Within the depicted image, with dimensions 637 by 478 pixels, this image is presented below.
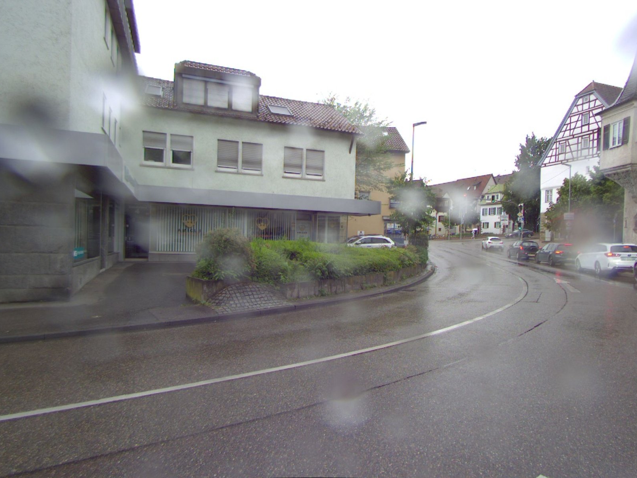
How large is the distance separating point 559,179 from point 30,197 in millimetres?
57939

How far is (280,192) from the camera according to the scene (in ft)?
61.7

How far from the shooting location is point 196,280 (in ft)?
30.5

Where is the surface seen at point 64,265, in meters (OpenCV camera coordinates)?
(-5.63, 0.56, 8.66)

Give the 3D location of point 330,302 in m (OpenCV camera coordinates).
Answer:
(0.34, 1.72, 11.05)

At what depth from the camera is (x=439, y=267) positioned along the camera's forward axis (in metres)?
20.4

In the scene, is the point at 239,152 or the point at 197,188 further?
the point at 239,152

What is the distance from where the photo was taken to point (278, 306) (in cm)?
920

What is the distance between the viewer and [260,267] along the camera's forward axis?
33.2 ft

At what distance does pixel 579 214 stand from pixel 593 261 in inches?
1067

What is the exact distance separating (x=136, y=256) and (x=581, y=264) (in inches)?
853

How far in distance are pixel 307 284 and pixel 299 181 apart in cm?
1011

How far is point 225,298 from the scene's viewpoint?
8.91 meters

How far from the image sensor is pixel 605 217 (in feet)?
108

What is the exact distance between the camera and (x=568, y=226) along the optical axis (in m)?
40.8

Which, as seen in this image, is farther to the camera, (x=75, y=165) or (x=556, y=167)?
(x=556, y=167)

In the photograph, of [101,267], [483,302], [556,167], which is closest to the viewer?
[483,302]

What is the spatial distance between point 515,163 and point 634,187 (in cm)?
5789

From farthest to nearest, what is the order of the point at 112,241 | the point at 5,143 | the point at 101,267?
the point at 112,241, the point at 101,267, the point at 5,143

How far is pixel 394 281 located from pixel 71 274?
9937mm

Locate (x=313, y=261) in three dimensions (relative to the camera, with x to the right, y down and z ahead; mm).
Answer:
(-150, 592, 10924)

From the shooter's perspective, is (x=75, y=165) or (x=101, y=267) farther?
(x=101, y=267)

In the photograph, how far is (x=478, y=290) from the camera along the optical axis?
39.9 ft
